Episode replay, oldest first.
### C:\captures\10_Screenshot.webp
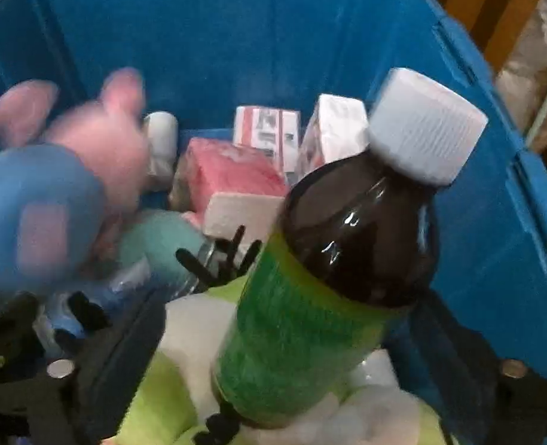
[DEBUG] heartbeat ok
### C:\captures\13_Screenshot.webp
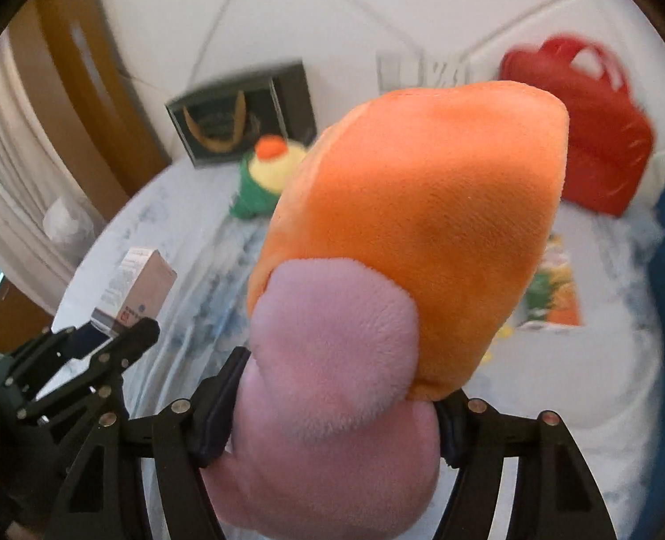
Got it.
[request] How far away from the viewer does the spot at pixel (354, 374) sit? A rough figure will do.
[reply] ~7 centimeters
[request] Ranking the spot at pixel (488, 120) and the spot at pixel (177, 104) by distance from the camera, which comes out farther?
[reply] the spot at pixel (177, 104)
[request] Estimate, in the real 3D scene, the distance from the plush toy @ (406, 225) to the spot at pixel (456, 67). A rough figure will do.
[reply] ~50 centimeters
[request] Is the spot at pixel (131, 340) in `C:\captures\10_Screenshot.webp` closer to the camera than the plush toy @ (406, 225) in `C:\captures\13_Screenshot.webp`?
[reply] no
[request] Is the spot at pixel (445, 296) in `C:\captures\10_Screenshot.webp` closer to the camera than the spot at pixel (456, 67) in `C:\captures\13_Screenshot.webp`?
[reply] yes
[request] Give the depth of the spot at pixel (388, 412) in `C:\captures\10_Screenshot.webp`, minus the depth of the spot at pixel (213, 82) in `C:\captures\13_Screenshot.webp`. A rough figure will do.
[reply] -27 centimeters
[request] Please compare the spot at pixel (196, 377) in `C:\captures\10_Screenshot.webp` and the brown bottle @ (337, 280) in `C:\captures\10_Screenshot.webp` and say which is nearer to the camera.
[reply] the brown bottle @ (337, 280) in `C:\captures\10_Screenshot.webp`
